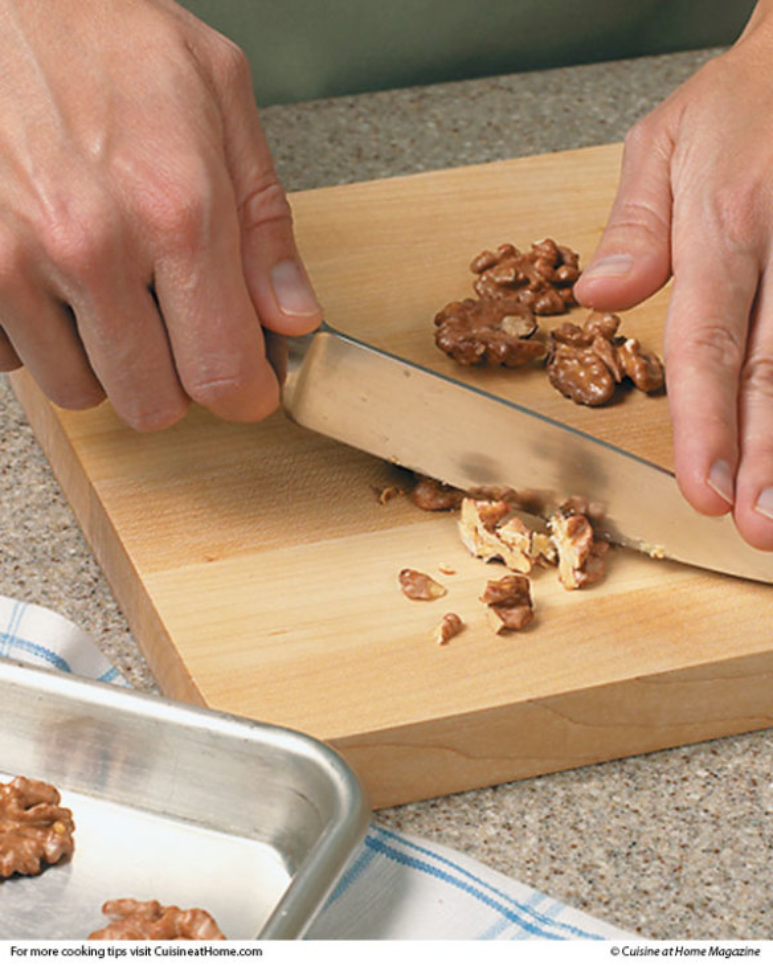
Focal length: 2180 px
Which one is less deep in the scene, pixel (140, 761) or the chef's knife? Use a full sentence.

Between pixel (140, 761) and the chef's knife, the one that comes first in depth is pixel (140, 761).

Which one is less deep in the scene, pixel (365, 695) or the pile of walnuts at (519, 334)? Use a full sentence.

Between pixel (365, 695) and the pile of walnuts at (519, 334), the one that comes first in depth is pixel (365, 695).

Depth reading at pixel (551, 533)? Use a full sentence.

From the viewpoint of this photo, pixel (551, 533) is 58.2 cm away.

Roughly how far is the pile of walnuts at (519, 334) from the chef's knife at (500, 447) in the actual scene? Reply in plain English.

Straight-line distance, the pile of walnuts at (519, 334) to the chef's knife at (500, 447): 7.5 cm.

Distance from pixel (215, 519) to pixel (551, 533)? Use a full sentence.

distance from pixel (551, 533) to pixel (215, 519) is roughly 9.0 cm

